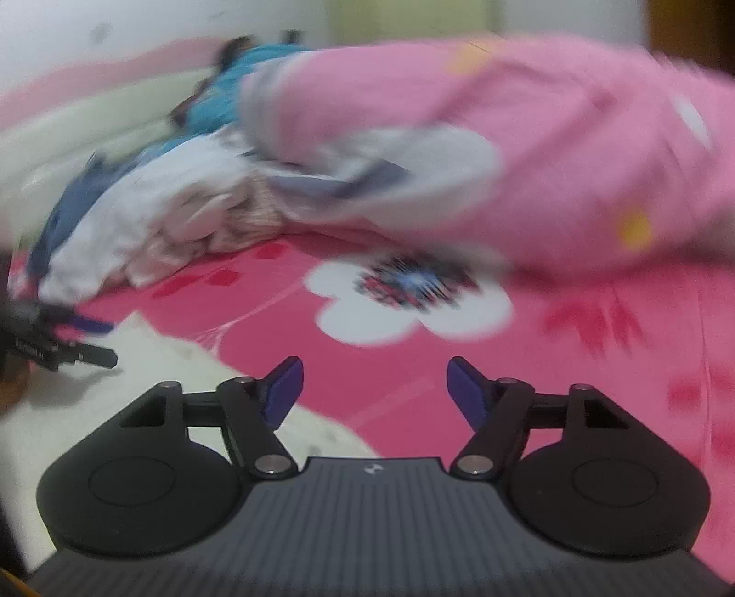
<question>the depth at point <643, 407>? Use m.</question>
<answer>0.22</answer>
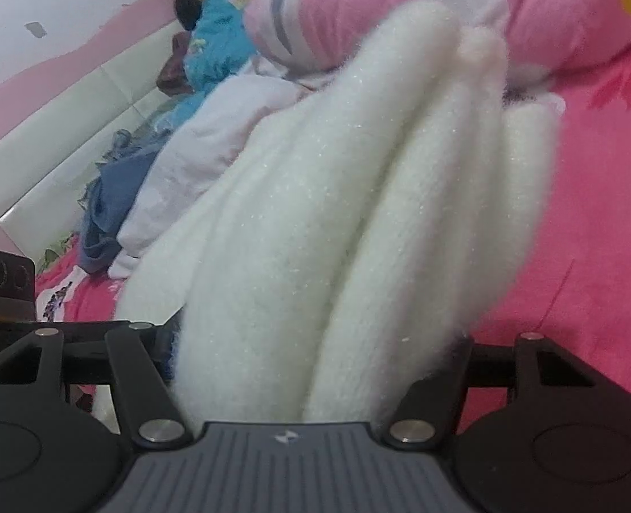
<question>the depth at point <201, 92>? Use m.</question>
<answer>1.07</answer>
